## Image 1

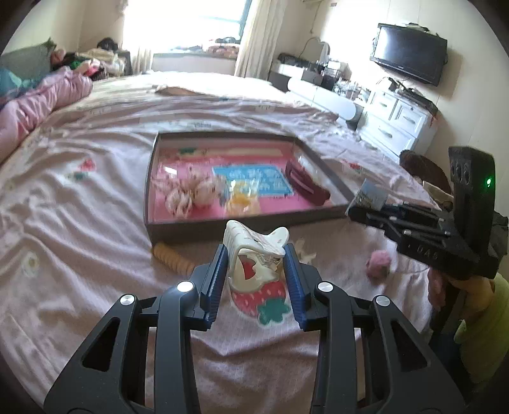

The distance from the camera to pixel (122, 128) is 0.379 m.
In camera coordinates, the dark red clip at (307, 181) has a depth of 0.305 m.
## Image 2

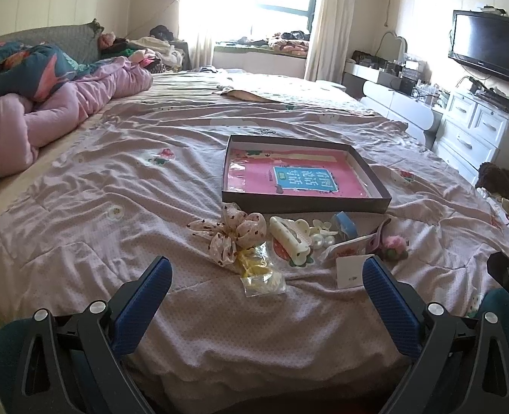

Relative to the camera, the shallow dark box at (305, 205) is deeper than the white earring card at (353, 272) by 0.100 m.
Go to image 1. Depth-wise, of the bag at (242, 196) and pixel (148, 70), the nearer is the bag at (242, 196).
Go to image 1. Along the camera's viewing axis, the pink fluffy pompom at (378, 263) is 0.198 m out.
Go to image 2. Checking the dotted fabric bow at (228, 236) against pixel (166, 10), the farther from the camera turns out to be pixel (166, 10).
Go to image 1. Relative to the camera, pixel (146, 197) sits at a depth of 0.199 m.
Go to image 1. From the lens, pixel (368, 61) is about 1.370 m away.
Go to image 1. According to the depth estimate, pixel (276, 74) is 2.340 m from the camera.
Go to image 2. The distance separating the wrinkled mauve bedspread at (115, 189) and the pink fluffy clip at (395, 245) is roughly 0.464 m.
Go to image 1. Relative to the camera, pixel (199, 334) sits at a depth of 0.132 m.
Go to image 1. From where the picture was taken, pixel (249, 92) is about 0.955 m away.
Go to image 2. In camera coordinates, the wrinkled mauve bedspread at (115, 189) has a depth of 0.362 m.
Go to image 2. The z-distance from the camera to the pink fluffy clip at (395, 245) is 0.289 m.
